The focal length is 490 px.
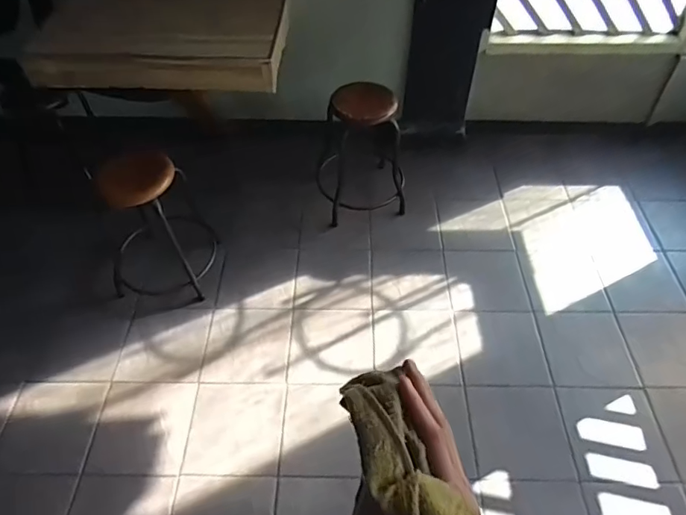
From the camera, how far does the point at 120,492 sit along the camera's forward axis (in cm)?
136.8

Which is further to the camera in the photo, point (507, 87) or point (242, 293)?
point (507, 87)

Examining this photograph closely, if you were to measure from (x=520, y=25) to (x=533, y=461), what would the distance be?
5.272ft

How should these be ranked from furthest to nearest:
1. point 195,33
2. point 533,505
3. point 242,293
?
point 242,293 → point 195,33 → point 533,505

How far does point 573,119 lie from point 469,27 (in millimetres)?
707

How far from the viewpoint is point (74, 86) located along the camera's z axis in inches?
63.49

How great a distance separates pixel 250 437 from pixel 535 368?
0.945 m

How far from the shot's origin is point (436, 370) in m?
1.563

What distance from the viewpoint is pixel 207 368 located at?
1640 millimetres

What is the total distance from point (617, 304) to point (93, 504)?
1.764 meters

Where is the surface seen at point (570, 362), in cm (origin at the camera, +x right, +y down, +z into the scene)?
(74.6, 34.4, 161.6)

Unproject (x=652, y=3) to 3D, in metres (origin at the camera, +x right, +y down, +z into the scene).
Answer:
(1.177, -0.965, 1.869)

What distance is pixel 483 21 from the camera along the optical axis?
1.873 meters

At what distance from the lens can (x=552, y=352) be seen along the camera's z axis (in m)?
1.646

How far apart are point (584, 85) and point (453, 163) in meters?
0.680

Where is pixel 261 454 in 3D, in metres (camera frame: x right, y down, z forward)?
(-0.239, 0.574, 1.438)

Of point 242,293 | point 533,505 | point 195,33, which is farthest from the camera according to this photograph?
point 242,293

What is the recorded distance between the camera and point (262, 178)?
2211mm

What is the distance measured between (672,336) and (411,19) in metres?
1.477

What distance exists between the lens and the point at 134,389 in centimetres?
156.7

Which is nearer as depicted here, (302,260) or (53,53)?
(53,53)

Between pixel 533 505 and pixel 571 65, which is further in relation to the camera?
pixel 571 65

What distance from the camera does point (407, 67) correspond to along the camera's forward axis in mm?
2038
